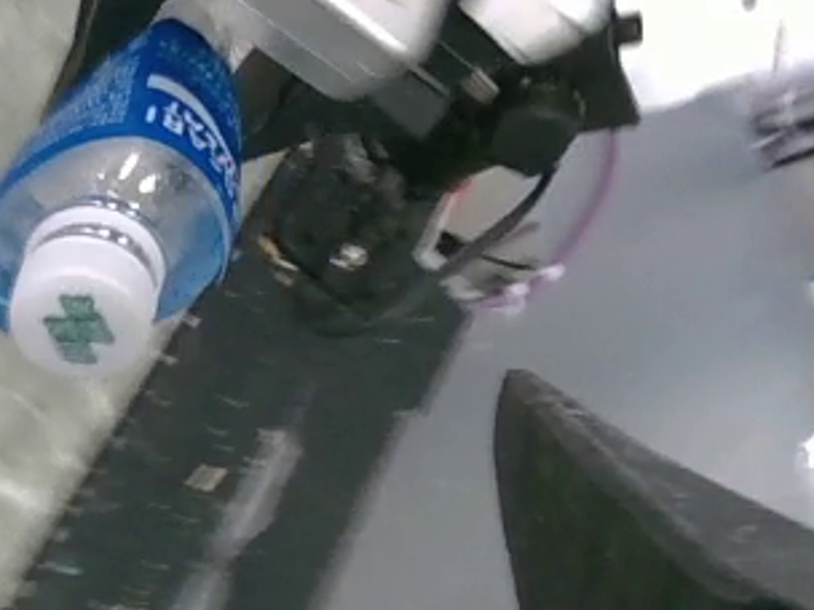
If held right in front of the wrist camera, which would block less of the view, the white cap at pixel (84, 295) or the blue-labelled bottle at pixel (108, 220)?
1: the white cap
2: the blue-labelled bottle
1: the white cap
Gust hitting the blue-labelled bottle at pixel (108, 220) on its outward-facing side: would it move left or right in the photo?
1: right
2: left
1: right
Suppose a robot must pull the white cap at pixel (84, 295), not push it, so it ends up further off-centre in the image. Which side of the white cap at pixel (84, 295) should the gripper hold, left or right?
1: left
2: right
1: left
